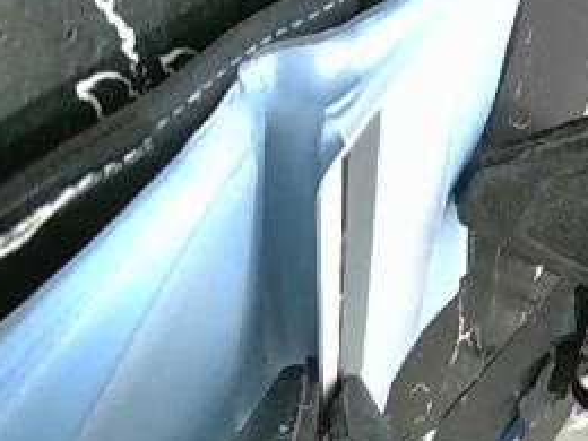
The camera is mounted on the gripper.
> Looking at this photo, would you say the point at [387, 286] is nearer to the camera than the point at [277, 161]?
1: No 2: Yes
1
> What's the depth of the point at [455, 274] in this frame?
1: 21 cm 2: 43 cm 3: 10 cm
1
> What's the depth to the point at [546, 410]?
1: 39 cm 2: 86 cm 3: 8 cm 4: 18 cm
1
